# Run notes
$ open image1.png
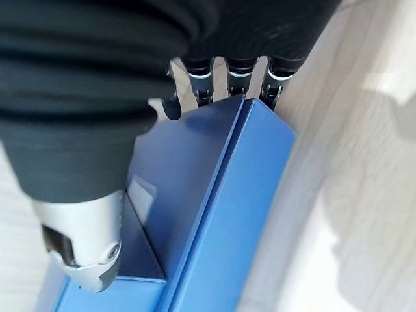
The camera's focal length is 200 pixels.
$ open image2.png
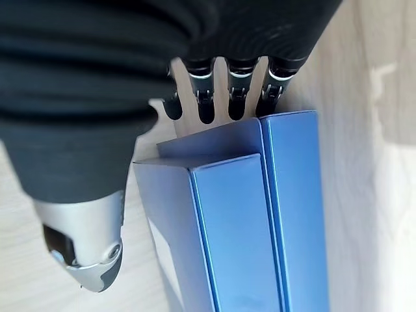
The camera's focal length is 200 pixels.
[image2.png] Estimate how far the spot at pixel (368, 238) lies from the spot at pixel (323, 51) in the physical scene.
12.7 cm
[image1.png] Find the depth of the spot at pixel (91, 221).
6.3 cm
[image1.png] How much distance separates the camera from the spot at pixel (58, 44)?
3.8 cm
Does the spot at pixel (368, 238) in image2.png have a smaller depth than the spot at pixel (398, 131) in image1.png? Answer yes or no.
no
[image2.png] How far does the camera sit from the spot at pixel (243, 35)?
6.2 cm
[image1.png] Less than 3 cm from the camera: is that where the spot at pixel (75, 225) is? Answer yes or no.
no
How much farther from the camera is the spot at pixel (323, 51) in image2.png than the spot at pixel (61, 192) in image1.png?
7.8 cm
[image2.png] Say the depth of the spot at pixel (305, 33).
6.1 cm
